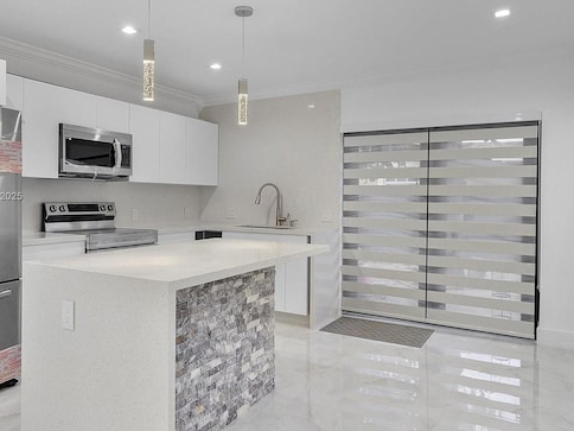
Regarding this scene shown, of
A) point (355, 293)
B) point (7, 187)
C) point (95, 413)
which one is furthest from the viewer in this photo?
point (355, 293)

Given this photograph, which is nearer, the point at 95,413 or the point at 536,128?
the point at 95,413

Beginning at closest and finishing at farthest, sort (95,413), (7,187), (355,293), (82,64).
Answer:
(95,413)
(7,187)
(82,64)
(355,293)

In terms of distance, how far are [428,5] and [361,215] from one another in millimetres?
2393

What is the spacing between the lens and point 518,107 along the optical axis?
436 centimetres

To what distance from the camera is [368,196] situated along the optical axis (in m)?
5.06

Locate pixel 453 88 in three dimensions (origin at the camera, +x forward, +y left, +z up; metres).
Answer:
(4.62, -1.56, 1.20)

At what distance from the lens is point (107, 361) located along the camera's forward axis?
200cm

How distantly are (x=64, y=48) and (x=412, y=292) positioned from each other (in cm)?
390

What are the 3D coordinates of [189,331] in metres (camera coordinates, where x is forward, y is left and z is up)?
(2.36, 0.48, -0.57)

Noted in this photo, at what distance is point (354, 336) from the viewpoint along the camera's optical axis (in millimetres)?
4460

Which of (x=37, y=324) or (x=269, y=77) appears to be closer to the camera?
(x=37, y=324)

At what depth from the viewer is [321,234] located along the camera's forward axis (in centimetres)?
482

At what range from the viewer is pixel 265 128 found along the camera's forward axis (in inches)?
219

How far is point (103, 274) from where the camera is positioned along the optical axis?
1.96 m

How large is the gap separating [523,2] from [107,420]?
3360mm

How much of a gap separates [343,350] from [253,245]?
1473 mm

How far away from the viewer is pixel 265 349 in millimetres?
3084

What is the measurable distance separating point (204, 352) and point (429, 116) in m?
3.29

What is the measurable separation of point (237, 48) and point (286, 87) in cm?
145

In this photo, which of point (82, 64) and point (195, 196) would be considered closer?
point (82, 64)

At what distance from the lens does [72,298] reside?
207cm

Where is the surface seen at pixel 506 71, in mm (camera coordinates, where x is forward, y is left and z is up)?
(4403, -1948, 1280)
